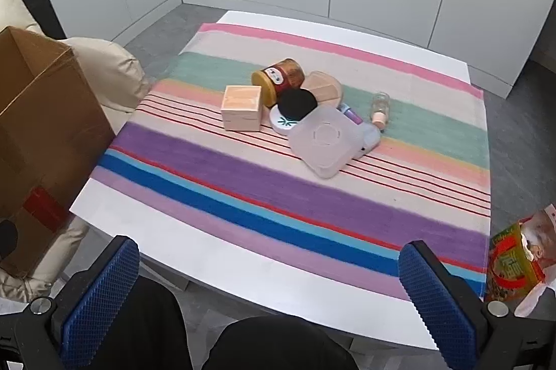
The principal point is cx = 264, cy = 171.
Input: Can you work out the 3D position of the small bottle relative to the camera? Please use x forward, y left, z up and give the numbers in centimetres.
Output: (43.7, -16.7, 6.2)
Input: x, y, z in centimetres of the beige compact relative to the camera (x forward, y left, z up)?
Output: (43.4, -8.0, 9.3)
